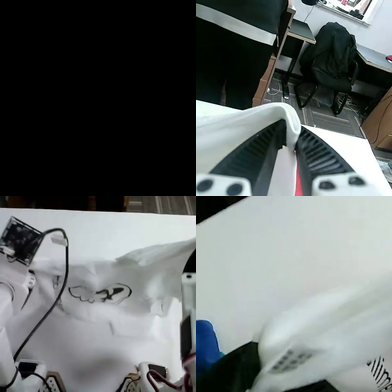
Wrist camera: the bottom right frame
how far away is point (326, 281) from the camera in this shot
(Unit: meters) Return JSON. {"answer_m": 0.400}
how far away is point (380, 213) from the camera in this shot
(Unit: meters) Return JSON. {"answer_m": 0.420}
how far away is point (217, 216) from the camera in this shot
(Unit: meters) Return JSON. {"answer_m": 0.515}
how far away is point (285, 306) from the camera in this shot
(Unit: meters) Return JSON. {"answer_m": 0.402}
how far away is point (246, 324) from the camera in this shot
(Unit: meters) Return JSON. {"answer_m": 0.407}
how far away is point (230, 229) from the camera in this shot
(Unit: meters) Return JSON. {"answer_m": 0.492}
